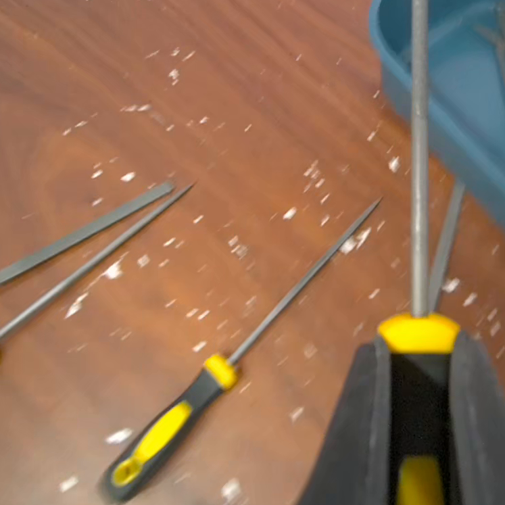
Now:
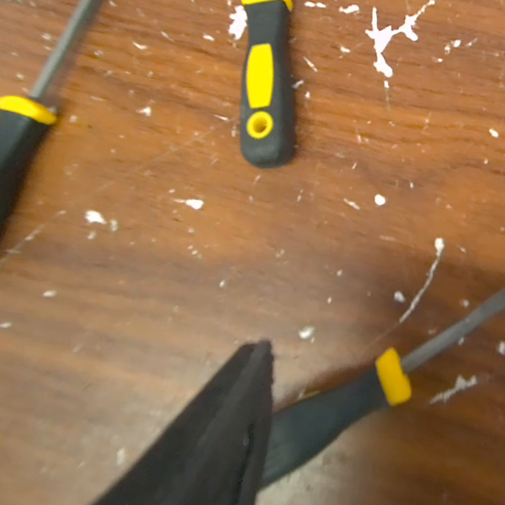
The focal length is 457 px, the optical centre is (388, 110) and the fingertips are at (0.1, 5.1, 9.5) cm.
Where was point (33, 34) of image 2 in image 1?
[240, 295]
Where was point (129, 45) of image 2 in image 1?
[301, 347]
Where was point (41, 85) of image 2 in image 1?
[239, 353]
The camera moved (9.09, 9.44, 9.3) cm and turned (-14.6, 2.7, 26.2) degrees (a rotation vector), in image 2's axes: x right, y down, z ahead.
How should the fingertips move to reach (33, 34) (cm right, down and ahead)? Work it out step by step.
Match in image 1: (240, 295)
Lens distortion: small
Corrected for the turn = (240, 295) rotated by (14.6, -2.7, -26.2) degrees = (295, 221)
Disparity in x = 295 - 33 = 262 px
Pixels from centre = 295 - 388 = -93 px
Depth = (focal length * move right - pixels from centre * move ahead) / disparity = (457 * 9.09 - (-93) * 9.3) / 262 = (4154.13 - (-864.9)) / 262 = 5019.03 / 262 = 19.2 cm
Right of the camera: about -15.1 cm
Down from the camera: about -3.0 cm
Offset = (right, down, depth) - fingertips = (-15.1, -3.0, 19.2) - (0.1, 5.1, 9.5) = (-15.2, -8.1, 9.7) cm
Would the fingertips close on that exact spot? no
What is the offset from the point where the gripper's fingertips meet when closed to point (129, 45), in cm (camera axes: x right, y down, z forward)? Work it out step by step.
Match in image 1: (301, 347)
Lens distortion: small
Corrected for the turn = (301, 347) rotated by (14.6, -2.7, -26.2) degrees = (368, 235)
Disparity in x = 368 - 129 = 239 px
Pixels from centre = 368 - 388 = -20 px
Depth = (focal length * move right - pixels from centre * move ahead) / disparity = (457 * 9.09 - (-20) * 9.3) / 239 = (4154.13 - (-186)) / 239 = 4340.13 / 239 = 18.2 cm
Right of the camera: about -10.4 cm
Down from the camera: about -2.4 cm
Offset = (right, down, depth) - fingertips = (-10.4, -2.4, 18.2) - (0.1, 5.1, 9.5) = (-10.5, -7.5, 8.7) cm
Would the fingertips close on that exact spot? no
